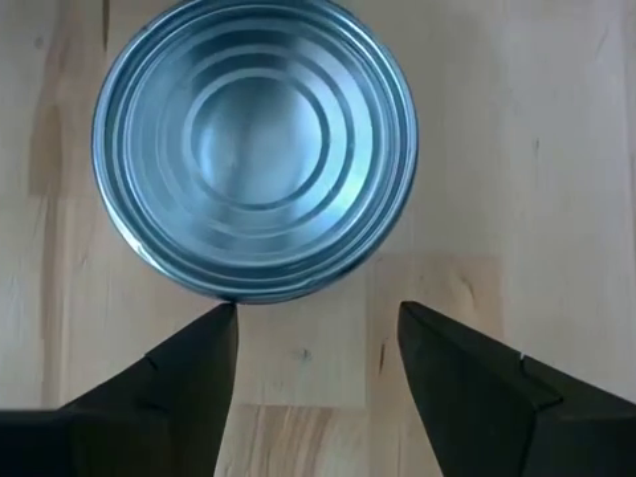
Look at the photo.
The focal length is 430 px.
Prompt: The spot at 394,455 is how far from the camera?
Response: roughly 13.5cm

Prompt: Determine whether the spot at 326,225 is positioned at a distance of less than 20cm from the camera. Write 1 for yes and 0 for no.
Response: 1

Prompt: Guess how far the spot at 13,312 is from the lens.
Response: roughly 12.9cm

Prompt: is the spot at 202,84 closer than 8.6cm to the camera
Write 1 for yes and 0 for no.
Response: 0

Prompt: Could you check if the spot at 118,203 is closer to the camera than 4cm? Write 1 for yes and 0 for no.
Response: 0

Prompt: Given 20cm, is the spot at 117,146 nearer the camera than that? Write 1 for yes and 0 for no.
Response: 1

